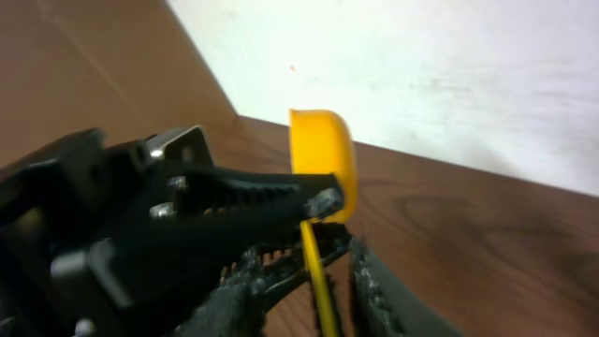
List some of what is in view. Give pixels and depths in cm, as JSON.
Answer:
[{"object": "white wall", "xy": [450, 76], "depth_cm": 37.7}]

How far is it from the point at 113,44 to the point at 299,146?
74.1 cm

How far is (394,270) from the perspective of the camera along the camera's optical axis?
1.321ft

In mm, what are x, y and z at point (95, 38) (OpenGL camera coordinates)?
(-442, 283, -662)

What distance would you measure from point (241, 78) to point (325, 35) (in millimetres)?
335

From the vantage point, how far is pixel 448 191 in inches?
17.82

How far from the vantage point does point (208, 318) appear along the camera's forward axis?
0.064m

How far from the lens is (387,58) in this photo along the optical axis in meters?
0.421

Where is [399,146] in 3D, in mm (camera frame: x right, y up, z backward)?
(181, 37, -536)

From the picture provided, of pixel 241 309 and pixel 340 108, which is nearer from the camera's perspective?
pixel 241 309

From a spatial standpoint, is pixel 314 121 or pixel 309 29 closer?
pixel 314 121

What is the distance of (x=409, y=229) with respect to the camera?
0.435m

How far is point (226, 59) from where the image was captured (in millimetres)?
740

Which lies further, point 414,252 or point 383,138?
point 383,138

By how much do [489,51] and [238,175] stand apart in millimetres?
334

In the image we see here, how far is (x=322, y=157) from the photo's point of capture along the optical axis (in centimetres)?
12.9

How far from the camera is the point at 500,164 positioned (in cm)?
42.2

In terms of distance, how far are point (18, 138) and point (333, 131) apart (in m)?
0.754
